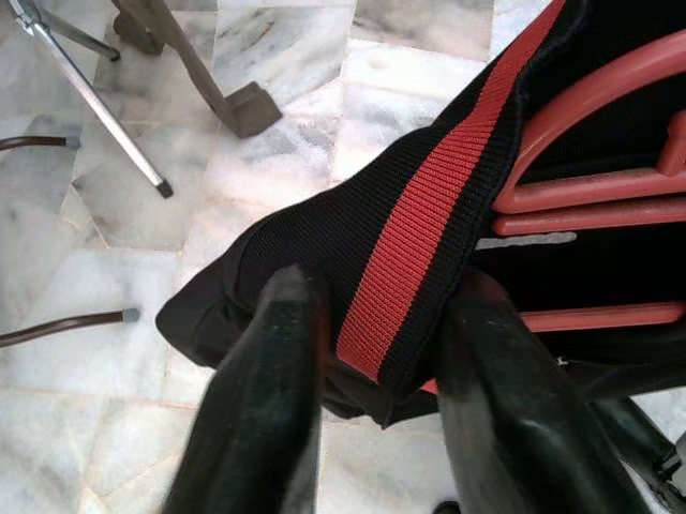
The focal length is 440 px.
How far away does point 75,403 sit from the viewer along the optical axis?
0.814m

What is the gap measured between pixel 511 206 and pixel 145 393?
855mm

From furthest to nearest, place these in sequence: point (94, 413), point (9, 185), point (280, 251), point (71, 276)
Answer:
point (9, 185) → point (71, 276) → point (94, 413) → point (280, 251)

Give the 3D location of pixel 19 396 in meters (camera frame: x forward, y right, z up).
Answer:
(0.833, -0.628, -0.266)

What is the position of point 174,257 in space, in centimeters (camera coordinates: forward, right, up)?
(88.6, -35.3, -0.1)

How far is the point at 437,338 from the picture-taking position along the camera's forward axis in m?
0.077

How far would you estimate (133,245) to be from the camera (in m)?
0.909

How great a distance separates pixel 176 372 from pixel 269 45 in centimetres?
76.4

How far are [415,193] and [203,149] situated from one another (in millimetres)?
966

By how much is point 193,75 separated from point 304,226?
0.794 m

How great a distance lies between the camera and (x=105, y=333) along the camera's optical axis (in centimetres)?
85.1

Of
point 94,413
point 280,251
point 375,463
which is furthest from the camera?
point 94,413

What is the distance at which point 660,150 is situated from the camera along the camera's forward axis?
0.316 ft

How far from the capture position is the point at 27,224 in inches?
38.14

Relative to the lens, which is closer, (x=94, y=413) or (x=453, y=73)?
(x=94, y=413)

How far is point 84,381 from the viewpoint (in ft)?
2.707

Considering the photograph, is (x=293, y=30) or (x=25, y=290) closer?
(x=25, y=290)

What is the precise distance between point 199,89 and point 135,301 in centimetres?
43.1

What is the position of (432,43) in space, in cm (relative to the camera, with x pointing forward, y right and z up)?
(97.9, 18.7, 48.0)

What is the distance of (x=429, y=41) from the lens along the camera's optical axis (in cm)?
98.1

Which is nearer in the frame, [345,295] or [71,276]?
[345,295]

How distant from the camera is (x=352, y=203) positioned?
4.06 inches
